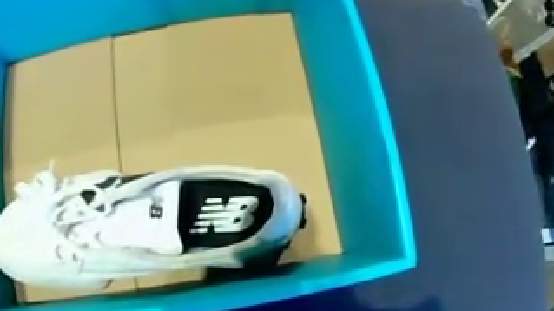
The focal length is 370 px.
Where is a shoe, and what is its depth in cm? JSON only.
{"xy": [87, 231], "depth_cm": 26.0}
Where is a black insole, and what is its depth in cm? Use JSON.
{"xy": [223, 211], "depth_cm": 31.6}
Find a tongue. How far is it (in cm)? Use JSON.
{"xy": [143, 223], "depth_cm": 25.1}
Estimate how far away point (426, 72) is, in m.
0.41
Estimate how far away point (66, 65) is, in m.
0.36
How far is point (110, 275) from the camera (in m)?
0.27
